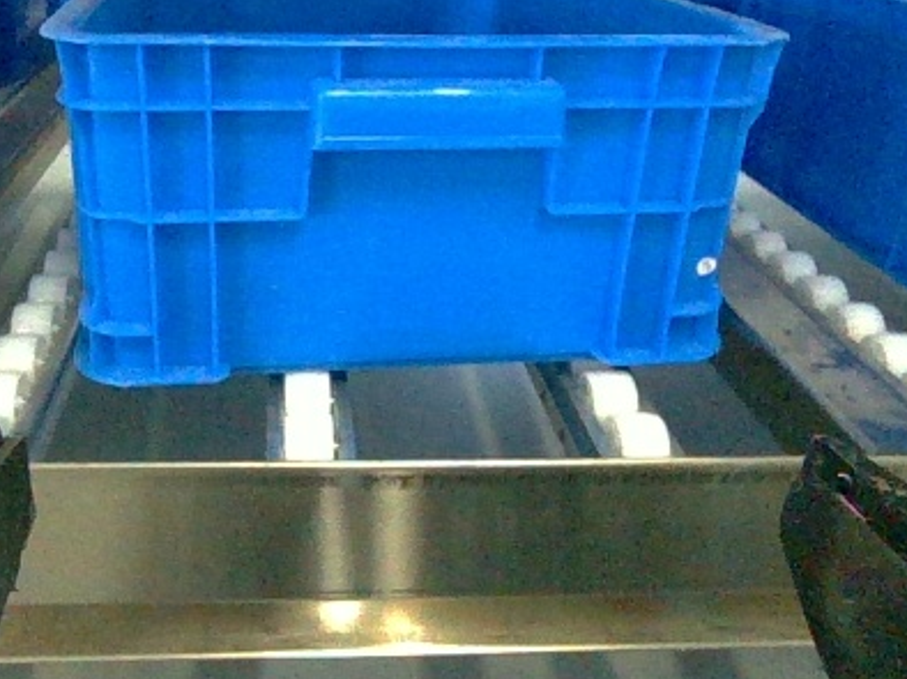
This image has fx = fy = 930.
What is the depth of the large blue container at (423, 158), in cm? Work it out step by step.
Actual size ≈ 29.3 cm
Edges: (74, 164), (739, 154)
Size in pixels = √((739 - 74)² + (164 - 154)²) = 665 px
Distance = focal length × actual size / size in pixels = 930 × 29.3 / 665 = 41.0 cm
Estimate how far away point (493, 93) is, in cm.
37.3
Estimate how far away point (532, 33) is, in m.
0.712
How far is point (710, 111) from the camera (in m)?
0.404
